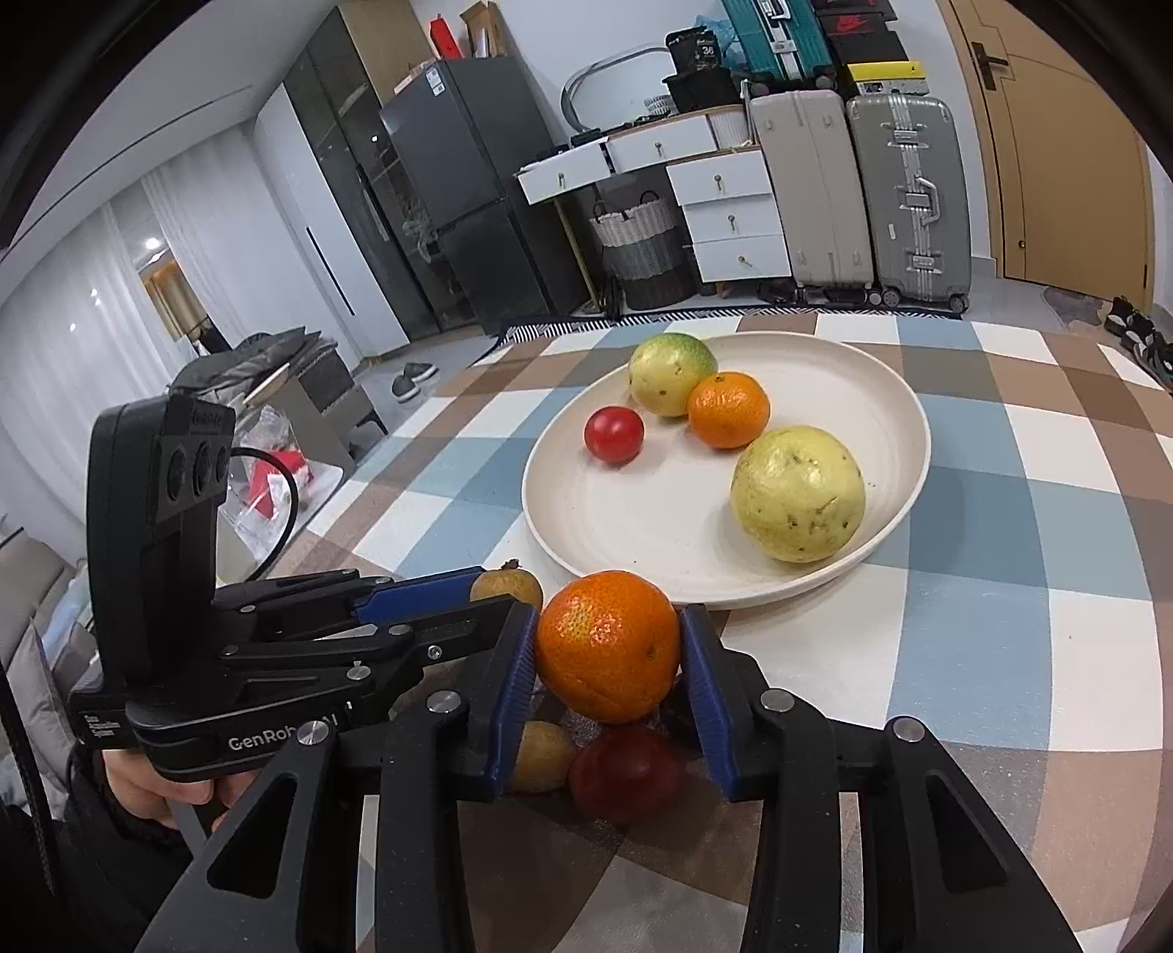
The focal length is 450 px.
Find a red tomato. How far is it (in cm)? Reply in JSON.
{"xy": [614, 435], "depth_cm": 26.0}
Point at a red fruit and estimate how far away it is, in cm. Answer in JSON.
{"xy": [627, 774], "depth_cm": 12.2}
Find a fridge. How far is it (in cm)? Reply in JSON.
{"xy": [455, 213], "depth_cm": 200.9}
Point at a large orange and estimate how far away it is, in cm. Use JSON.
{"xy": [607, 646], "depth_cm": 11.7}
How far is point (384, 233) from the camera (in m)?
2.554
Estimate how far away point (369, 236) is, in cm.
260.7
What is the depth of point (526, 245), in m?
1.997
